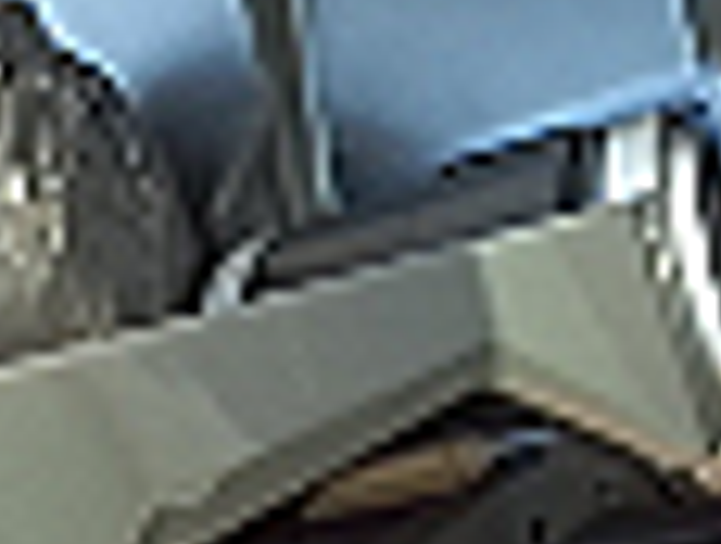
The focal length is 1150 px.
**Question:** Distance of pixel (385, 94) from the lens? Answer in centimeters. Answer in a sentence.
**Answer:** Along the camera's viewing axis, pixel (385, 94) is 50.2cm out.

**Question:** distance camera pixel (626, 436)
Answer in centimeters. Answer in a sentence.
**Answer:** From where the picture was taken, pixel (626, 436) is about 28.4cm away.

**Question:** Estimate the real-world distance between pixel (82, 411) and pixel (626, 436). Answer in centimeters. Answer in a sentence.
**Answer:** A string stretched from pixel (82, 411) to pixel (626, 436) would measure 17.1cm.

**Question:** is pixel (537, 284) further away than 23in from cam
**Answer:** No.

